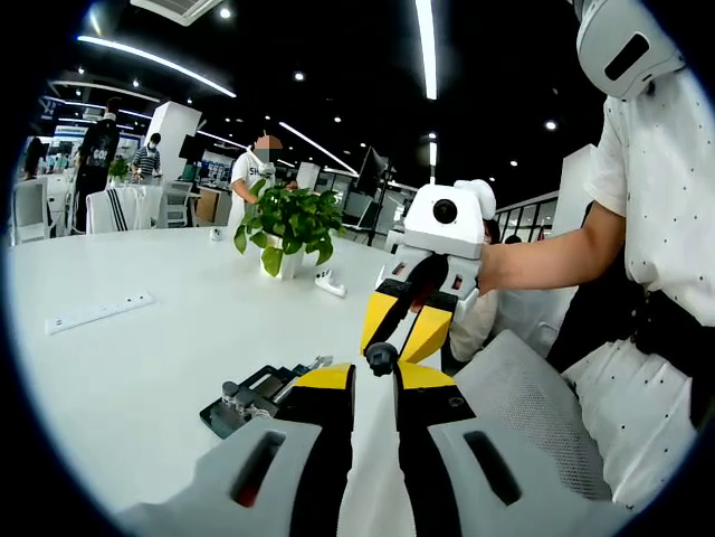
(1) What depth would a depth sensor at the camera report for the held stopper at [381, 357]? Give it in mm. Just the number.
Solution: 123
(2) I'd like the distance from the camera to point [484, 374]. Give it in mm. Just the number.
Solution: 329
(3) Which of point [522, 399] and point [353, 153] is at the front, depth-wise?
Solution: point [522, 399]
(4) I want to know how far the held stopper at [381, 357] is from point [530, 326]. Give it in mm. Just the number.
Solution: 1522
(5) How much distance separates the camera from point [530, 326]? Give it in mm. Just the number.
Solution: 1209
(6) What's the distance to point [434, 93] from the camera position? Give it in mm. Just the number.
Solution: 1930
